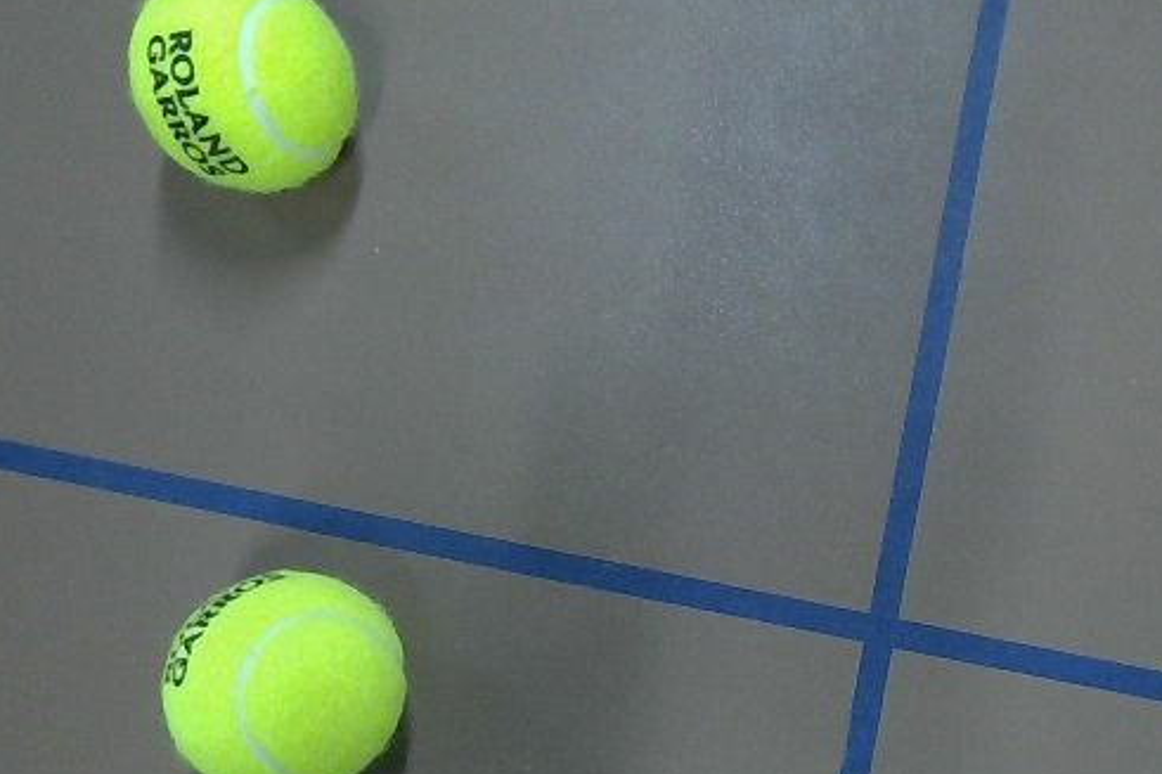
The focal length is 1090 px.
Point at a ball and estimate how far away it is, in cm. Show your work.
Location: (287, 671)
Edges: (162, 685), (405, 685)
Size in the image = 405 - 162 = 243 px
Actual size ≈ 6.7 cm
Distance = focal length · actual size / size in the image = 1090 · 6.7 / 243 = 30.1 cm
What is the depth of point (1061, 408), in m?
0.384
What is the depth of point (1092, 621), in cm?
37.5
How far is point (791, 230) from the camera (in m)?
0.389
